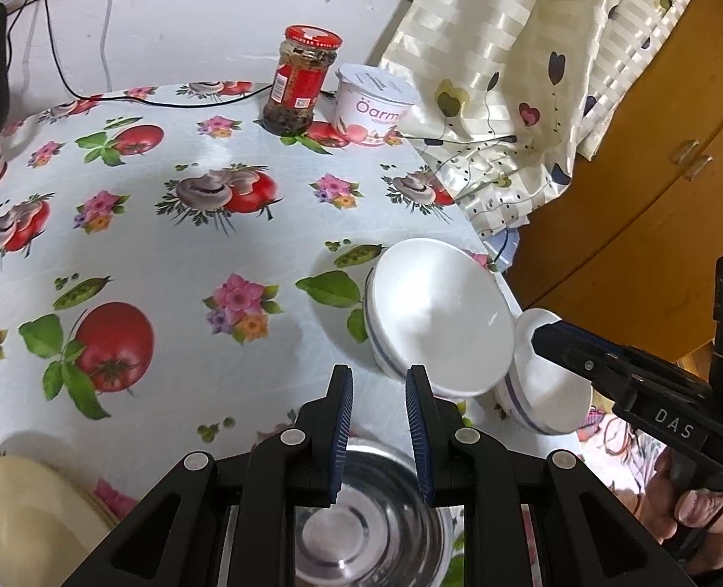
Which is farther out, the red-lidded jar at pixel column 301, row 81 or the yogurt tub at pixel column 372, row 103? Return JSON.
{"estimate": "yogurt tub"}
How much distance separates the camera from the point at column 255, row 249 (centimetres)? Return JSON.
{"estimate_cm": 25.6}
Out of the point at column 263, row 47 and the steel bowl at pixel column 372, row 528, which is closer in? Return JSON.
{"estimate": "steel bowl at pixel column 372, row 528"}
